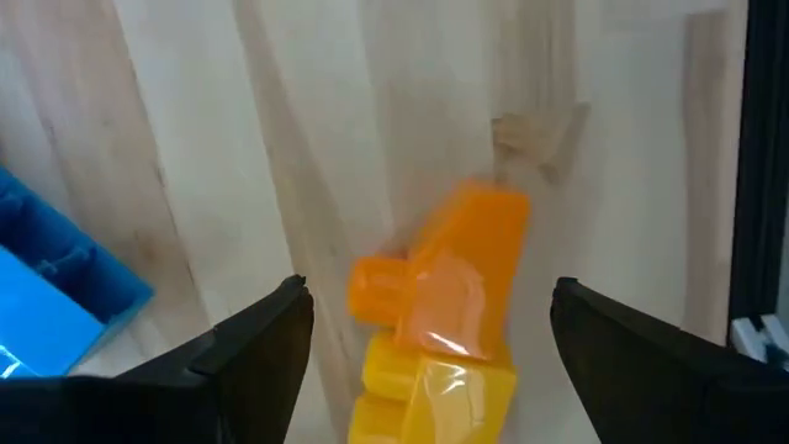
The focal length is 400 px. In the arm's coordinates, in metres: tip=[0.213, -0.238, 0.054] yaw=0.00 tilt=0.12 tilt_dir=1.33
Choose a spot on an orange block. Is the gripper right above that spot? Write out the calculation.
Orange block: pixel (434, 294)
Going straight down, the gripper lands at: (424, 259)
Gap right in the image ≈ 0.003 m
Gap up in the image ≈ -0.012 m
Image right, in the arm's axes = (cos(yaw), sin(yaw)) = (cos(0.00), sin(0.00)) = (1.000, 0.000)
Image up, in the arm's axes = (-sin(yaw), cos(yaw)) = (0.000, 1.000)
Move = gap right · image right + gap up · image up = 0.003 · (1.000, 0.000) + (-0.012) · (0.000, 1.000) = (0.003, -0.012) m
New position = tip + move = (0.213, -0.238) + (0.003, -0.012) = (0.216, -0.250) m
Distance to move = √(0.003² + (-0.012)²) = 0.012 m
Lined up (within 0.02 m)? 0.012 < 0.02, so yes
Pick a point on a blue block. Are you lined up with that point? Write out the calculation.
Blue block: pixel (91, 297)
Going straight down, the gripper lands at: (424, 259)
Gap right in the image ≈ -0.136 m
Gap up in the image ≈ -0.022 m
Image right, in the arm's axes = (cos(yaw), sin(yaw)) = (cos(0.00), sin(0.00)) = (1.000, 0.000)
Image up, in the arm's axes = (-sin(yaw), cos(yaw)) = (0.000, 1.000)
Move = gap right · image right + gap up · image up = -0.136 · (1.000, 0.000) + (-0.022) · (0.000, 1.000) = (-0.136, -0.022) m
New position = tip + move = (0.213, -0.238) + (-0.136, -0.022) = (0.077, -0.260) m
Distance to move = √((-0.136)² + (-0.022)²) = 0.138 m
Lined up (within 0.02 m)? 0.138 ≥ 0.02, so no
